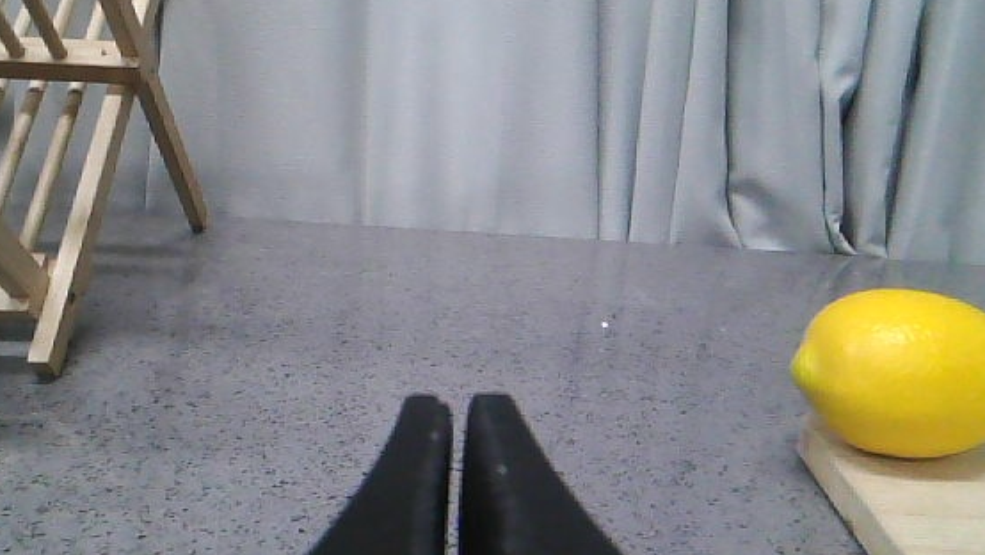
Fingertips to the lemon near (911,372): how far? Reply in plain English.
My estimate: 262 millimeters.
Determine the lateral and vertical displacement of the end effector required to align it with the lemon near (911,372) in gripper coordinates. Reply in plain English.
The gripper should go 166 millimeters right and 96 millimeters down.
